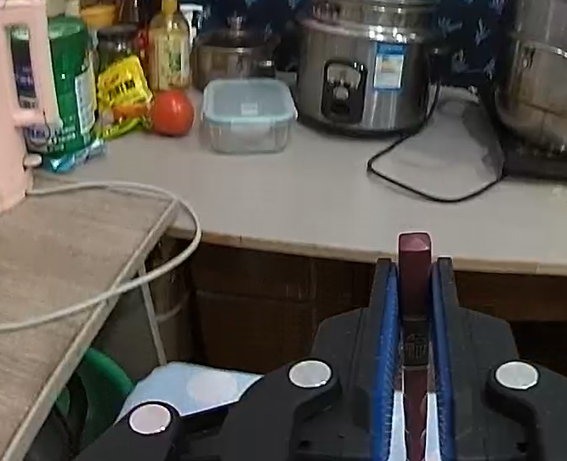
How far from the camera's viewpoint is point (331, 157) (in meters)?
0.814

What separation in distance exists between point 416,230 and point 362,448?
60.0cm

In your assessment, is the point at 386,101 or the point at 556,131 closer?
the point at 556,131

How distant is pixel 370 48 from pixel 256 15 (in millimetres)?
432

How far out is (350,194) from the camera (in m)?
0.723

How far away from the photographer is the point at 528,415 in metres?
0.069

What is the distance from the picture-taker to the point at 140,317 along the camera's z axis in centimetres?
72.7

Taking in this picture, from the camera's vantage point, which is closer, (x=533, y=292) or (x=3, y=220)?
(x=3, y=220)

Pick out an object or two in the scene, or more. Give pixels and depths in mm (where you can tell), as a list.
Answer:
- counter (498, 214): 672 mm
- rice cooker (371, 61): 789 mm
- dark red chopstick (415, 401)

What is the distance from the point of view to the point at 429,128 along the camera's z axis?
3.011 feet

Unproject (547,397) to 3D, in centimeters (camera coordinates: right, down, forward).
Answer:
(3.8, 2.7, 7.0)

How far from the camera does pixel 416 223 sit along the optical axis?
0.662 m

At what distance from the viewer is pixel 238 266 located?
0.815 metres

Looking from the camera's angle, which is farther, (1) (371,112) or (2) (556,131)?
(1) (371,112)

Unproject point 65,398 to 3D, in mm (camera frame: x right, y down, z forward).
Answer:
(-304, 233, 642)

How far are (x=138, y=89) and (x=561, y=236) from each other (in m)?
0.736

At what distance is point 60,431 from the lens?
613 millimetres

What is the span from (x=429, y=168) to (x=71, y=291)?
21.68 inches
